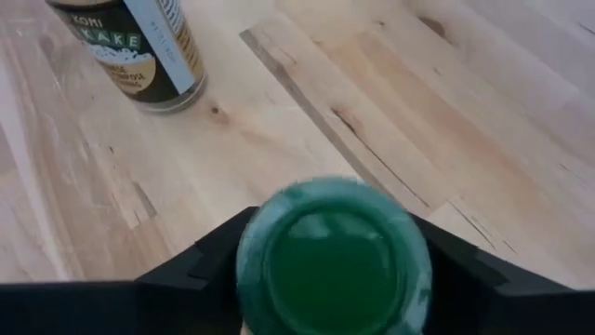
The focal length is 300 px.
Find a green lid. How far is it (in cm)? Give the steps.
Position in the image: (333, 269)
Edges: (237, 256), (428, 256)
Size in pixels = 428 - 237 = 191 px
Actual size ≈ 4.5 cm
Depth = focal length * actual size / size in pixels = 300 * 4.5 / 191 = 7.1 cm
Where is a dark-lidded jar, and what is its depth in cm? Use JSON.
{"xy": [135, 33], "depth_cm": 15.1}
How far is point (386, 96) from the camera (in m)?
0.220
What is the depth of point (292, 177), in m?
0.195
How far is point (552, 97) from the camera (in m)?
0.220
